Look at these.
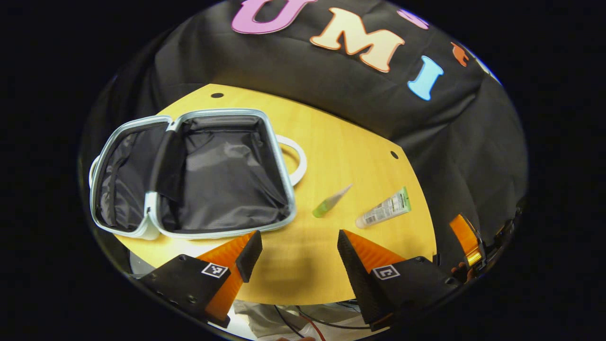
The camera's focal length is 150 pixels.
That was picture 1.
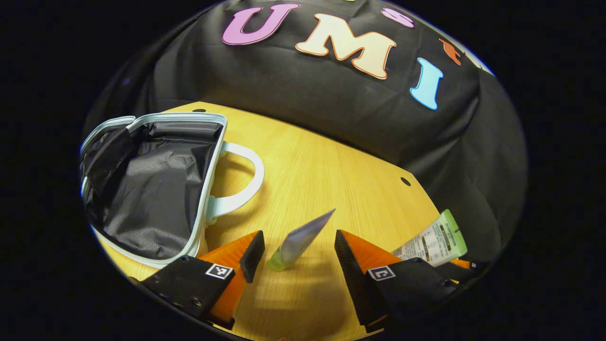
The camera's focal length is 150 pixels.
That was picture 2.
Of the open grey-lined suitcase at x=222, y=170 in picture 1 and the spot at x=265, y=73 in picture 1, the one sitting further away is the spot at x=265, y=73 in picture 1.
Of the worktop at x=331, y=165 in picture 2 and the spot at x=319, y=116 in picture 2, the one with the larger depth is the spot at x=319, y=116 in picture 2.
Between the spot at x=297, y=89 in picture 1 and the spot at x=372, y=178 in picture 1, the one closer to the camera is the spot at x=372, y=178 in picture 1.
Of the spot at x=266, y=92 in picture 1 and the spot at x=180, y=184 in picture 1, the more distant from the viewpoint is the spot at x=266, y=92 in picture 1.
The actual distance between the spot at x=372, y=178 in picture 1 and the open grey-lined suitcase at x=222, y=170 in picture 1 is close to 43.3 centimeters.
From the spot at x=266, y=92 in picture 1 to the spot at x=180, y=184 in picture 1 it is 54.0 centimeters.
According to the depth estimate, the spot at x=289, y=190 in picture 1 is 24.6 centimeters from the camera.
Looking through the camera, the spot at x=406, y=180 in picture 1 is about 53.2 centimeters away.
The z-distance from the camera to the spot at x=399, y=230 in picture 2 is 24.3 centimeters.
